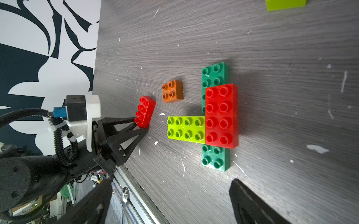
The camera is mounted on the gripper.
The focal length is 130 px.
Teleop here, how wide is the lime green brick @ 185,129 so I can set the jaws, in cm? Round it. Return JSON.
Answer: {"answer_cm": 3}
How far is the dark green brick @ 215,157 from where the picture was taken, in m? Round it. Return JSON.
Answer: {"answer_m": 0.16}
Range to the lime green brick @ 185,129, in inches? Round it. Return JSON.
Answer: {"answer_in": 7}
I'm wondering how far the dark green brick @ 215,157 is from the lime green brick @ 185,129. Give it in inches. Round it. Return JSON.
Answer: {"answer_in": 2}
